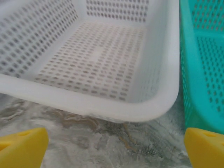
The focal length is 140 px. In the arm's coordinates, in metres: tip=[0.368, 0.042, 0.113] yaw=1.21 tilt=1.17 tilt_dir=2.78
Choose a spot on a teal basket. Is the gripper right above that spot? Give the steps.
Teal basket: at (204, 63)
Where the gripper would land: (115, 166)
Gap right in the image ≈ 0.179 m
Gap up in the image ≈ 0.177 m
Image right, in the arm's axes = (cos(yaw), sin(yaw)) = (cos(1.21), sin(1.21)) = (0.353, 0.936)
Image up, in the arm's axes = (-sin(yaw), cos(yaw)) = (-0.936, 0.353)
Move = gap right × image right + gap up × image up = 0.179 × (0.353, 0.936) + 0.177 × (-0.936, 0.353) = (-0.102, 0.230) m
New position = tip + move = (0.368, 0.042) + (-0.102, 0.230) = (0.266, 0.272) m
Length of the move = √((-0.102)² + 0.230²) = 0.252 m
Lined up (within 0.02 m)? 0.252 ≥ 0.02, so no
